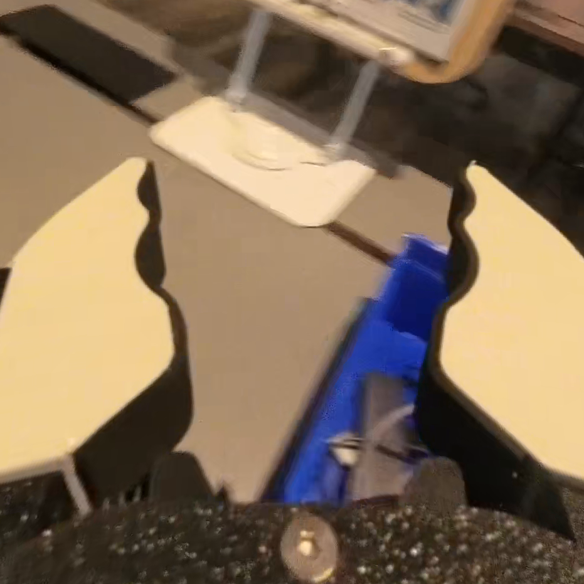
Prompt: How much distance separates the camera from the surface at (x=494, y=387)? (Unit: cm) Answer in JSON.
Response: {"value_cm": 7.1}

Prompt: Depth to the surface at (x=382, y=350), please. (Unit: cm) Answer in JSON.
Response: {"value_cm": 45.0}

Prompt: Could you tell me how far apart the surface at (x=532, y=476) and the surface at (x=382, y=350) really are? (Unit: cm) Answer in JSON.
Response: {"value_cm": 38.8}

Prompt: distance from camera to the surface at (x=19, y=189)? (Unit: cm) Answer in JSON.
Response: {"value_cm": 47.2}

